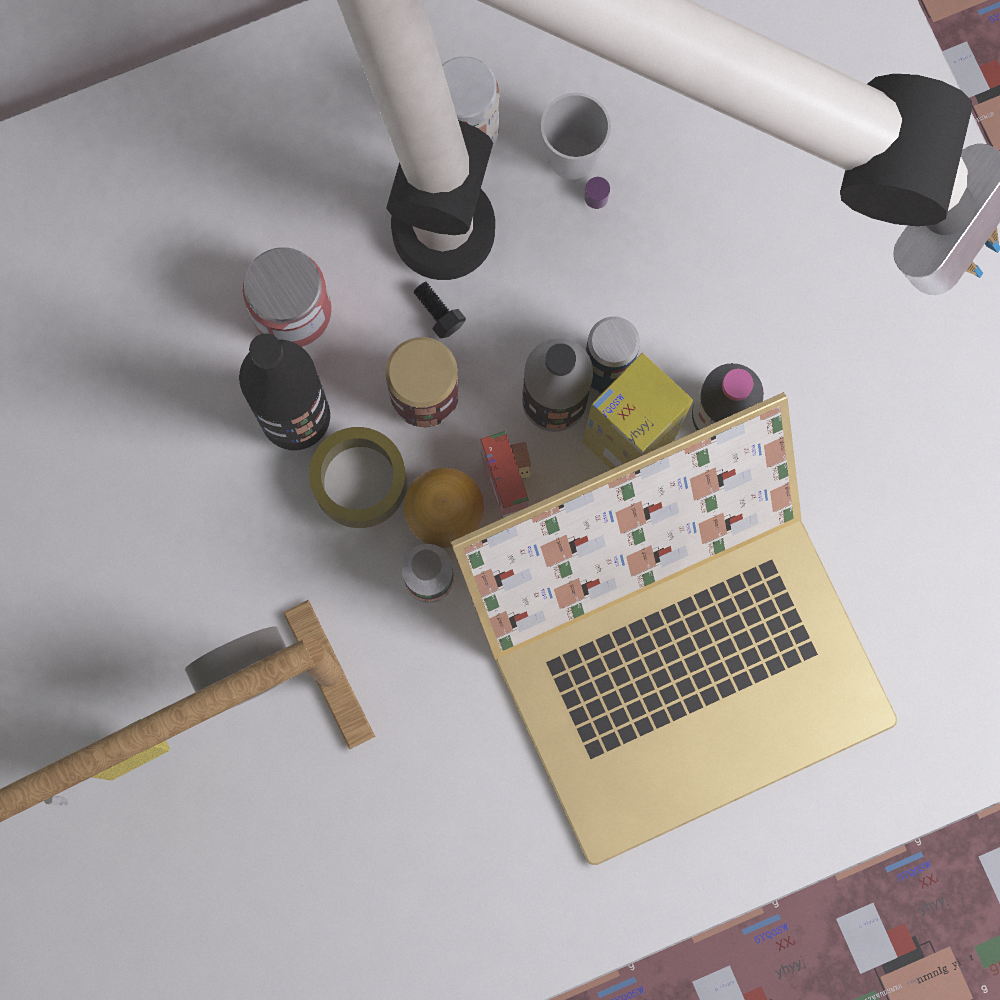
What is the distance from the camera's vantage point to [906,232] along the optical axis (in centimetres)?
176.7

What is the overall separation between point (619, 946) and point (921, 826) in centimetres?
33.8

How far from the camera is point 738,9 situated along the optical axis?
2285 millimetres

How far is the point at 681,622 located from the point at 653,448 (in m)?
0.20

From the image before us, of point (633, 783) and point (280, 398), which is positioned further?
point (633, 783)

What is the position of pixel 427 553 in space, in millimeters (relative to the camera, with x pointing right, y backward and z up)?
(-73, -2067, -54)

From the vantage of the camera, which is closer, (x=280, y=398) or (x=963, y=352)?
(x=280, y=398)

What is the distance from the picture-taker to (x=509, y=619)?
210.4cm

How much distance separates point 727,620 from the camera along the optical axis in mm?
2159

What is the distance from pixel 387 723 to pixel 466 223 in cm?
52.8

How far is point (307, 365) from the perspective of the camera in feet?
6.59

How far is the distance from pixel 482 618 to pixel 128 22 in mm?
759

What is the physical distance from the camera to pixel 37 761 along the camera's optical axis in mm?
2143

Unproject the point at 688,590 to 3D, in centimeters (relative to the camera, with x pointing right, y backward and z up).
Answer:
(19.9, -216.5, -9.5)

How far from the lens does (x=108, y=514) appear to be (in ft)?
7.17

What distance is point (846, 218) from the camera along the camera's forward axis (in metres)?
2.25
